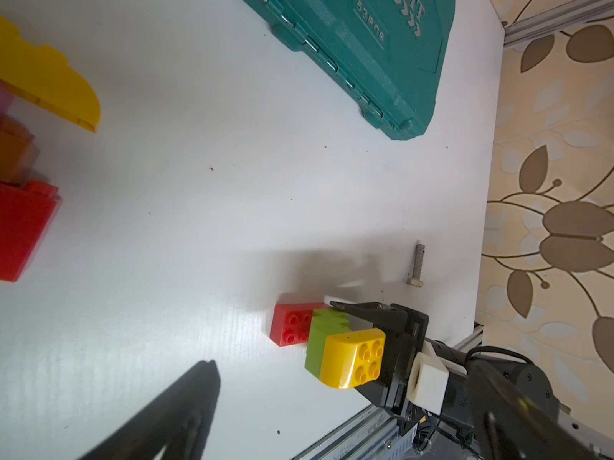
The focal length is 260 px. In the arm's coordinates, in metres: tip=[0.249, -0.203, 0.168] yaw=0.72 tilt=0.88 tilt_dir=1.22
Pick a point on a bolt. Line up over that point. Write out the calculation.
Bolt: at (417, 265)
Going straight down, the gripper lands at: (201, 287)
Offset right in the picture ~ 0.305 m
Offset up in the picture ~ -0.031 m (as if seen from straight overhead; perspective puts the point's pixel above the landing spot)
Picture right, in the arm's axes = (cos(yaw), sin(yaw)) = (cos(0.72), sin(0.72)) = (0.752, 0.659)
Picture up, in the arm's axes = (-sin(yaw), cos(yaw)) = (-0.659, 0.752)
Move = offset right * picture right + offset up * picture up = 0.305 * (0.752, 0.659) + (-0.031) * (-0.659, 0.752) = (0.250, 0.178) m
Target = tip + move = (0.249, -0.203) + (0.250, 0.178) = (0.499, -0.025) m
Length of the move = sqrt(0.250**2 + 0.178**2) = 0.307 m
Lined up already (within 0.02 m)? 0.307 >= 0.02, so no
